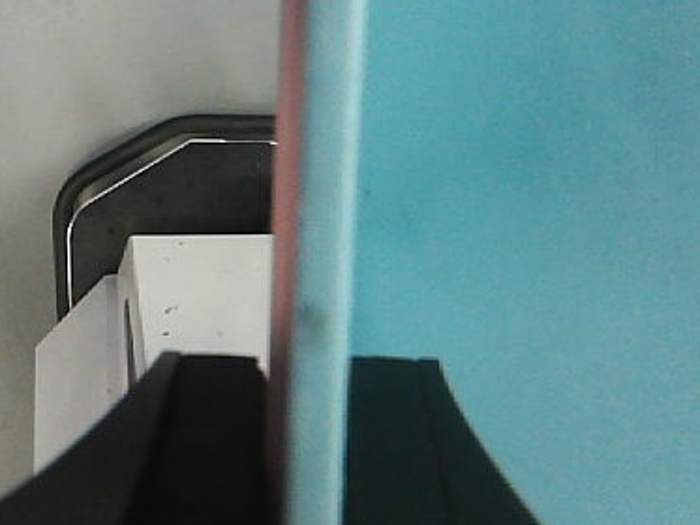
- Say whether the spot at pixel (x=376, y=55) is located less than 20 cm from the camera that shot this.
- Yes
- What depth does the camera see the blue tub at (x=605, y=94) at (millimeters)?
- 166 mm
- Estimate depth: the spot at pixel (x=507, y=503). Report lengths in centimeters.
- 9.4 cm
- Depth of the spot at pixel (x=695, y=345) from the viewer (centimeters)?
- 17.4 cm
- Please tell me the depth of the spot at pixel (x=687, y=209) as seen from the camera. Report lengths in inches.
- 6.6 in
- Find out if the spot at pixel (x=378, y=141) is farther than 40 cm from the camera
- No
